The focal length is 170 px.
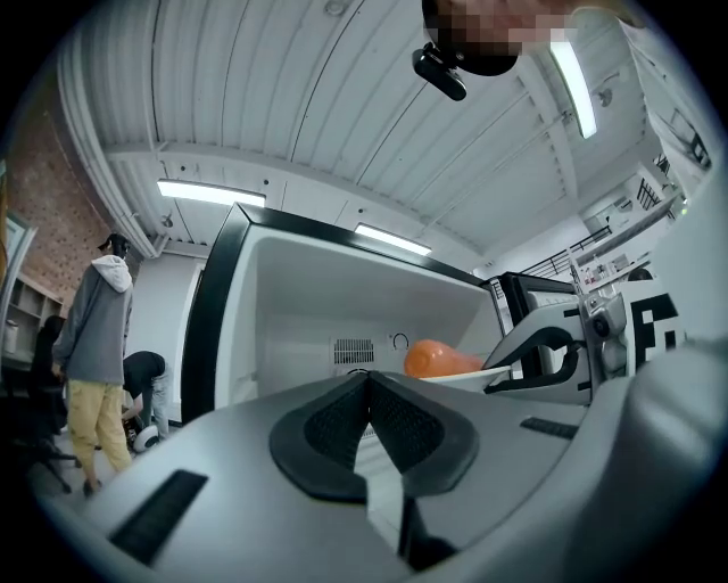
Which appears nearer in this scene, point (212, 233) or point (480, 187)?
point (480, 187)

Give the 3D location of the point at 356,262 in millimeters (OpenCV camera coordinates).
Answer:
(-9, -28, 167)

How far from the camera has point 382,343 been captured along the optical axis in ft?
1.19

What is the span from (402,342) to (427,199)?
7.032ft

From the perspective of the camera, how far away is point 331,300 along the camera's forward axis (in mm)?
239

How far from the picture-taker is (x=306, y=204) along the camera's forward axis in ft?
6.27

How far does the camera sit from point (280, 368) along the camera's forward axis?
24.9 cm

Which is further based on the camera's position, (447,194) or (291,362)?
(447,194)

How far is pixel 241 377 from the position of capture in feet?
0.34

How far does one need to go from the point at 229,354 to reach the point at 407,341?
0.37m

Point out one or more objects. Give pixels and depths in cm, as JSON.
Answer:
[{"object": "carrot", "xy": [437, 356], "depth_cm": 13.4}]

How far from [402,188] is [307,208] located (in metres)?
1.18

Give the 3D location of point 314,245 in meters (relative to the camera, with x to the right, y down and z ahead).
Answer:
(-0.044, -0.039, 0.140)

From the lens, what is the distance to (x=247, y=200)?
1335 millimetres

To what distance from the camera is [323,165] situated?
1.48 meters

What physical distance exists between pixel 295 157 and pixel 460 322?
1.92m

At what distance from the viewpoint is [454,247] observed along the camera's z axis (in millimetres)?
2707

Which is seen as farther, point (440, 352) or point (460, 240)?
point (460, 240)
